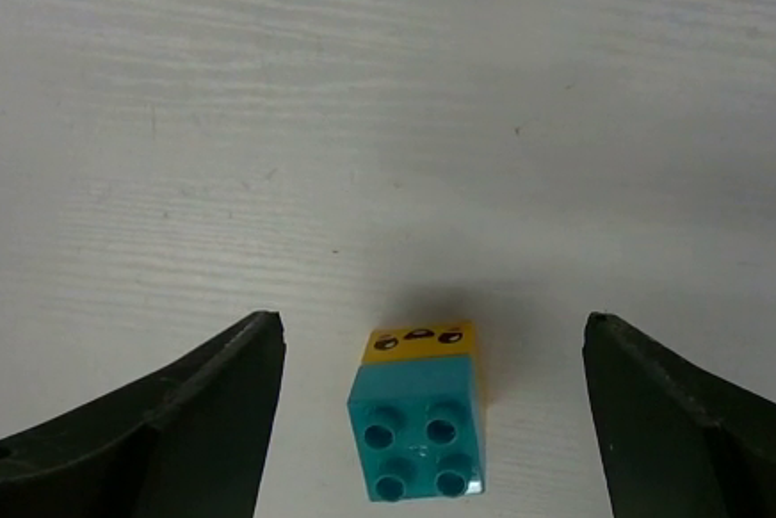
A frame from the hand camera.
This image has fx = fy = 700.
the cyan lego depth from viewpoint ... 175 mm.
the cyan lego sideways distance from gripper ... 4 mm left.
